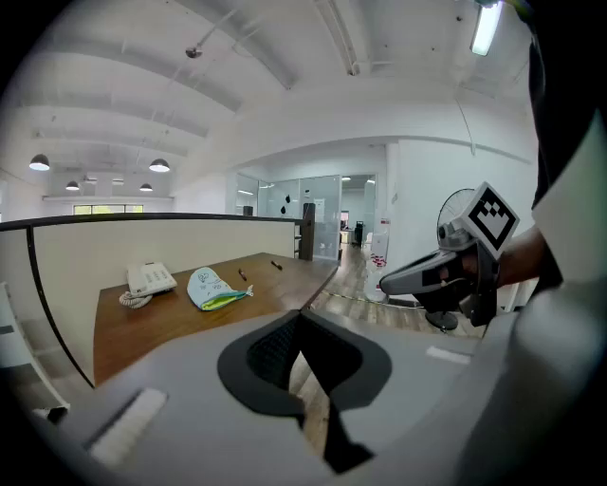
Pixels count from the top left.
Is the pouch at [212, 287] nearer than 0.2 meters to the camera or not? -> Nope.
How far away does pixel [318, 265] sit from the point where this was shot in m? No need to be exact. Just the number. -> 0.8
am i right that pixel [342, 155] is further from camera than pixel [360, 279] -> Yep.
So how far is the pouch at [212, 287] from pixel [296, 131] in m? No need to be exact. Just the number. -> 2.6
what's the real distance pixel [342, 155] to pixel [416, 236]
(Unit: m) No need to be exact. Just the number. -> 3.0
